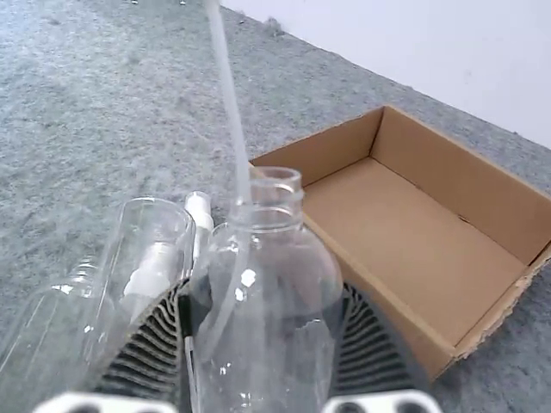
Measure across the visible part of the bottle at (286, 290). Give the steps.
True span ≈ 4.3 cm
Edges: (190, 290), (342, 290)
Apparent span = 342 - 190 = 152 px
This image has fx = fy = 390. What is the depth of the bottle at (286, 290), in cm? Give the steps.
Distance = focal length · true span / apparent span = 390 · 4.3 / 152 = 11.0 cm
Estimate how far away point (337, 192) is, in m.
0.33
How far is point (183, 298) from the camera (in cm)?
11.0
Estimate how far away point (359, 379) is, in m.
0.09
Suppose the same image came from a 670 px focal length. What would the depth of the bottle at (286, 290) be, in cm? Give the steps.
Distance = focal length · true span / apparent span = 670 · 4.3 / 152 = 19.0 cm
